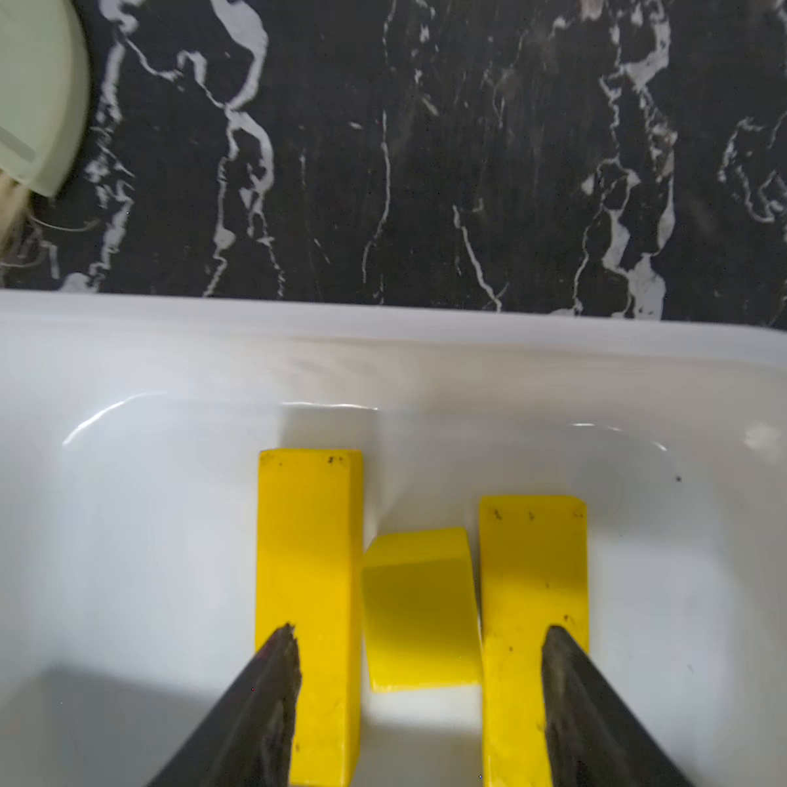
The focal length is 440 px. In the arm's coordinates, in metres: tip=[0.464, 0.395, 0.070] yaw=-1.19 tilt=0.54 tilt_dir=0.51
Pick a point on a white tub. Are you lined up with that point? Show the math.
White tub: at (40, 438)
Where the gripper would land: (430, 612)
Gap right in the image ≈ -0.110 m
Gap up in the image ≈ 0.042 m
Image right, in the arm's axes = (cos(yaw), sin(yaw)) = (cos(-1.19), sin(-1.19)) = (0.372, -0.928)
Image up, in the arm's axes = (-sin(yaw), cos(yaw)) = (0.928, 0.372)
Move = gap right × image right + gap up × image up = -0.110 × (0.372, -0.928) + 0.042 × (0.928, 0.372) = (-0.002, 0.118) m
Goal = tip + move = (0.464, 0.395) + (-0.002, 0.118) = (0.462, 0.513) m
Length of the move = √((-0.002)² + 0.118²) = 0.118 m
Lined up (within 0.02 m)? 0.118 ≥ 0.02, so no
